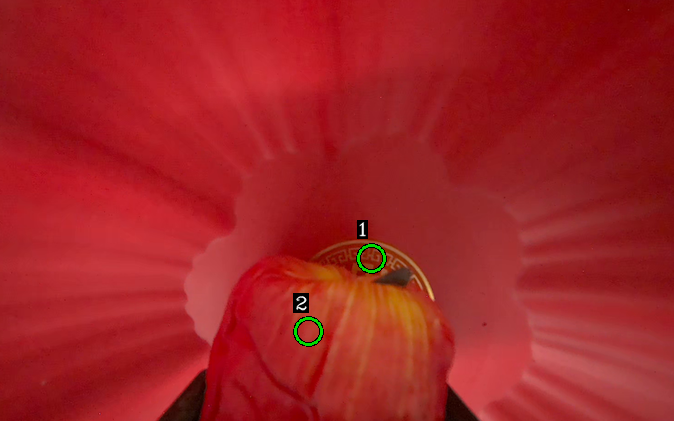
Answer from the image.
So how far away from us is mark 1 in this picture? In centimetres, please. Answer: About 11.9 cm.
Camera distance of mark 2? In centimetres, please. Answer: It's 6.7 cm away.
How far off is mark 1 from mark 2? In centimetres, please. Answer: Straight line: 5.5 cm.
